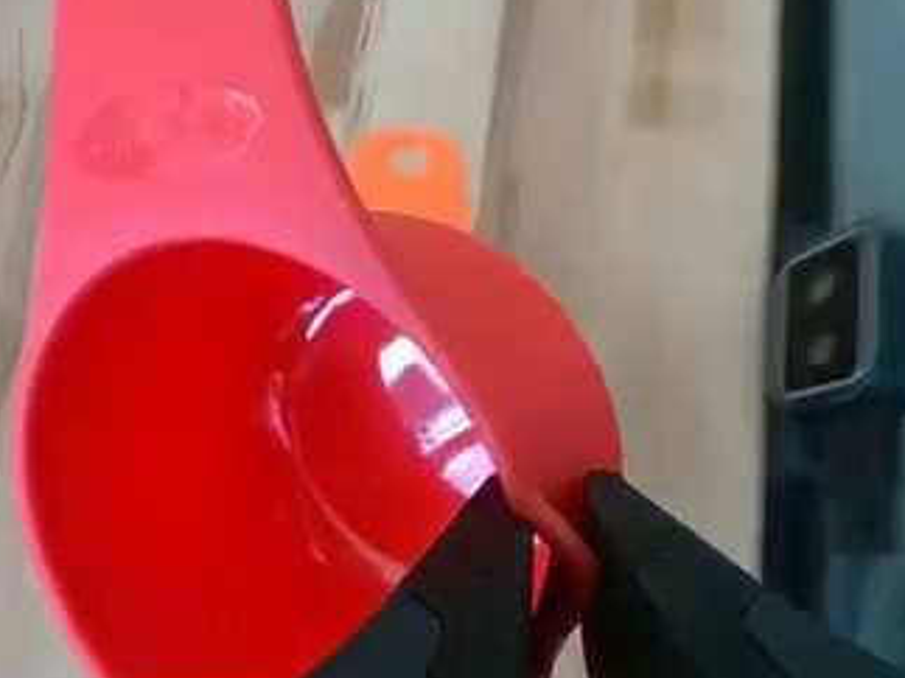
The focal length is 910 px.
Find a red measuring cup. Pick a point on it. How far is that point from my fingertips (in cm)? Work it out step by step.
Where the fingertips would meet: at (560, 519), depth ≈ 11.0 cm
Red measuring cup: at (306, 365), depth ≈ 14.2 cm
Forward = object depth - fingertip depth = 14.2 - 11.0 = 3.2 cm
Right of the fingertips ≈ -3.7 cm
Down from the fingertips ≈ -1.8 cm
Total distance = √(forward² + right² + down²) = √(3.2² + (-3.7)² + (-1.8)²) = 5.2 cm
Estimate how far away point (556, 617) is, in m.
0.094
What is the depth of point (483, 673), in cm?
6.1
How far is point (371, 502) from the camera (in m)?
0.143
